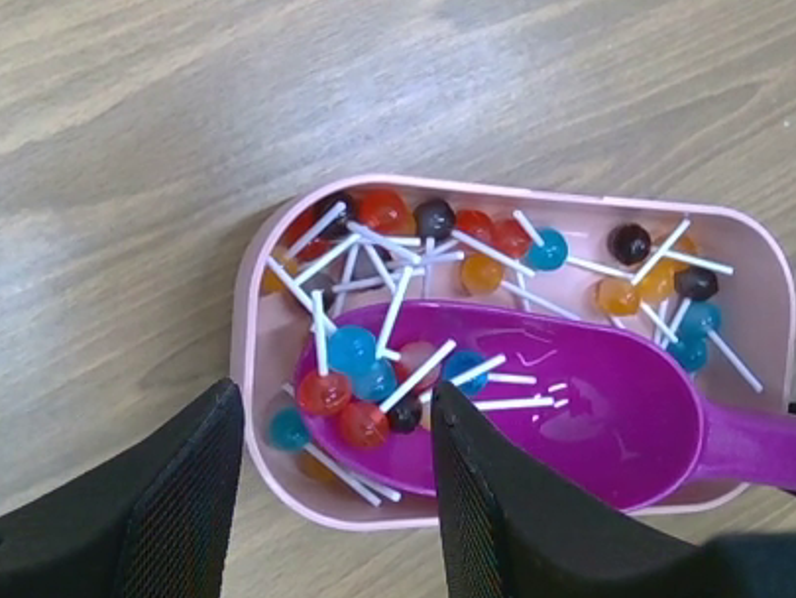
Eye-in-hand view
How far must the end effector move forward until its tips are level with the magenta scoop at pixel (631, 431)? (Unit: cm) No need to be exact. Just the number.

4

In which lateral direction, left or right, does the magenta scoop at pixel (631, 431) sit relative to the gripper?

right

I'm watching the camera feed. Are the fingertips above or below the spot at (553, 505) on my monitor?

above

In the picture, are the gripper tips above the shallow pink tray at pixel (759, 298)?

no

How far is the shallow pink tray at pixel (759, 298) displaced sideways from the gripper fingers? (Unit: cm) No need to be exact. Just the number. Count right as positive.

15

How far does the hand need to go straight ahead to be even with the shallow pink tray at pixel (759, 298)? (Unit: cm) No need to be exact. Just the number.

10

